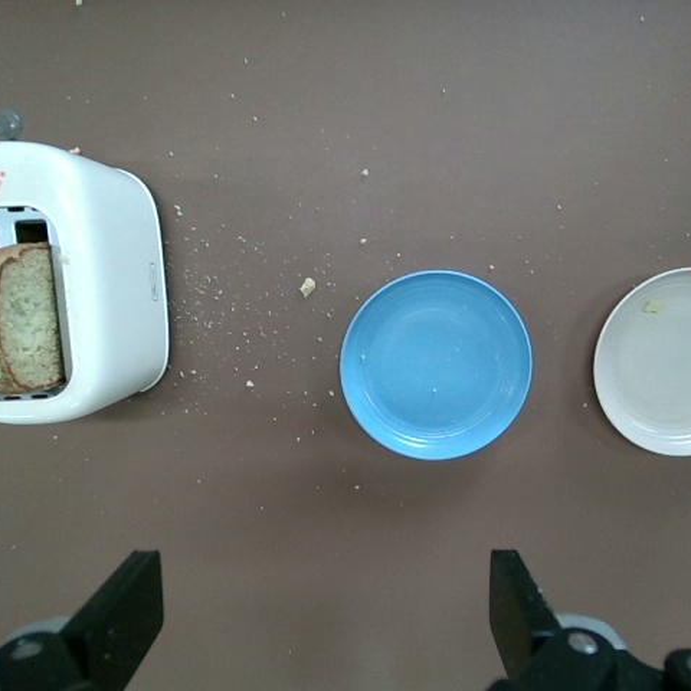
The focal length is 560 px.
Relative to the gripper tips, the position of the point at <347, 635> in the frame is lower.
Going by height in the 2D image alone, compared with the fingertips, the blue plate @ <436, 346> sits higher.
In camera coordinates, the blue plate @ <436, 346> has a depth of 586 millimeters.
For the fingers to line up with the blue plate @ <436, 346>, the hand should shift 86 millimeters right.
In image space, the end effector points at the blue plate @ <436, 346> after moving up.
